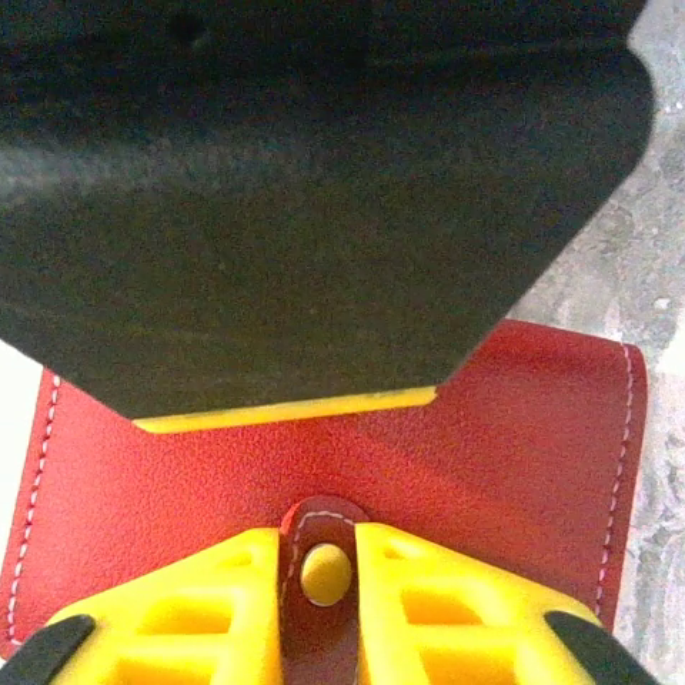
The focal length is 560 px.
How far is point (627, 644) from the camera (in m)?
0.108
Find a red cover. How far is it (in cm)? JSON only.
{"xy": [513, 471], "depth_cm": 9.8}
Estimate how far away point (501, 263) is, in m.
0.048
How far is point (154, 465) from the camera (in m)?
0.098
